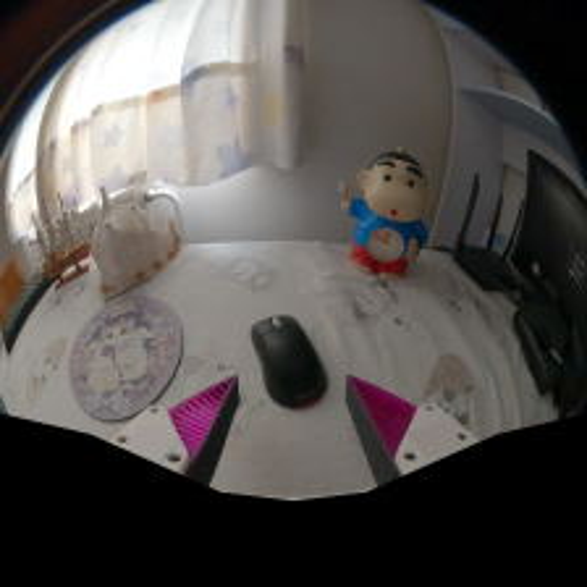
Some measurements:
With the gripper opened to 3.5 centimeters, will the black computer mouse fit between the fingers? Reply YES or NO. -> NO
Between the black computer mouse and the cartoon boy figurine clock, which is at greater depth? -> the cartoon boy figurine clock
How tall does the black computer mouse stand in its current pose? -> 3.2 centimeters
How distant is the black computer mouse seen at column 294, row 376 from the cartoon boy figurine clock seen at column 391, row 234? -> 26.9 centimeters
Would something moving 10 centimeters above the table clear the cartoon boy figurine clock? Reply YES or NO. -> NO
